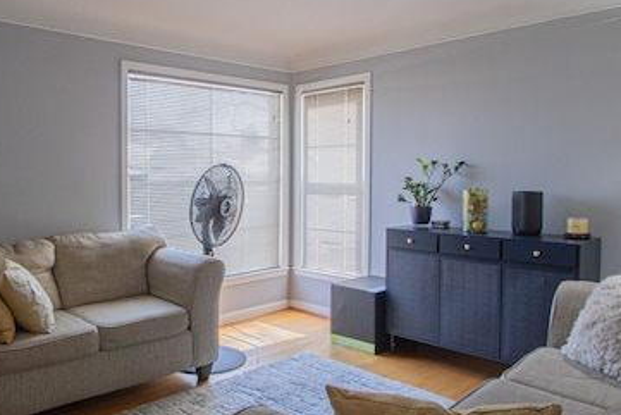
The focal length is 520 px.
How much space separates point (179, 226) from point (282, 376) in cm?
138

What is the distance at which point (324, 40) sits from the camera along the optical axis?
13.3 ft

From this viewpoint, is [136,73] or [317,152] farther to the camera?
[317,152]

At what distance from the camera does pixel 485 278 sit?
3.24 m

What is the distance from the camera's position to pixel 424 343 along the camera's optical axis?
3.66m

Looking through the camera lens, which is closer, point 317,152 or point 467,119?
point 467,119

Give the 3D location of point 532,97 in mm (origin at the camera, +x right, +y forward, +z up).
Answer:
(1328, 3445, 683)

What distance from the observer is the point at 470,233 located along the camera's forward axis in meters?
3.36

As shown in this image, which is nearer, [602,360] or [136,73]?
[602,360]

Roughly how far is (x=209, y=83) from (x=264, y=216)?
124 centimetres

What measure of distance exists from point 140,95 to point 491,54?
7.77 feet

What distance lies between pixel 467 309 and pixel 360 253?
112 cm

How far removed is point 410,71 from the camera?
3.91 metres

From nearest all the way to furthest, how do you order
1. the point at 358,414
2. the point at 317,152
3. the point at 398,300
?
1. the point at 358,414
2. the point at 398,300
3. the point at 317,152

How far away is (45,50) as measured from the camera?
2976 millimetres

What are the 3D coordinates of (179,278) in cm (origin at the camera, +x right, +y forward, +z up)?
(-78, 297, -42)

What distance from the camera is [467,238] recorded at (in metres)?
3.30

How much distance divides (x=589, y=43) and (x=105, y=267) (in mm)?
3107

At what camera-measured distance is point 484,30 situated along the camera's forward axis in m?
3.57

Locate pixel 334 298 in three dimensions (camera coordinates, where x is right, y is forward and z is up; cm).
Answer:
(15, 384, -65)

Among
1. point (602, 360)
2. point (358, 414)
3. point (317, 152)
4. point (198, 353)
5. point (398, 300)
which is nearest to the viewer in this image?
point (358, 414)

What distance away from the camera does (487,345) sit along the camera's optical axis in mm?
3245

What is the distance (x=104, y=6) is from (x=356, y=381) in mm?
2709
